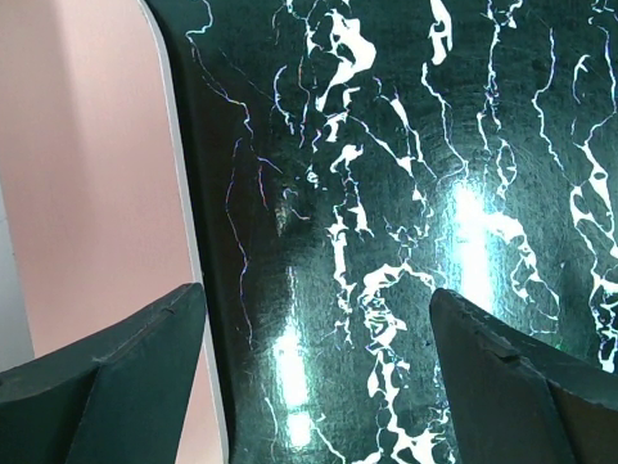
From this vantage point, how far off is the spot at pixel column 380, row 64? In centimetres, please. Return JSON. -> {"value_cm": 29.6}
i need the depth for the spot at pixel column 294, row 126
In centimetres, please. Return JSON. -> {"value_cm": 30.2}
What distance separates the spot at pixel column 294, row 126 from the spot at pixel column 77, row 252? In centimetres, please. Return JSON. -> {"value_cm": 14.5}
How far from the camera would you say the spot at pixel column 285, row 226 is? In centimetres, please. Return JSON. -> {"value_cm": 30.9}
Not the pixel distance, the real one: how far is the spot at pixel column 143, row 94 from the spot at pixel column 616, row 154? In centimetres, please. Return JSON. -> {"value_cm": 27.6}
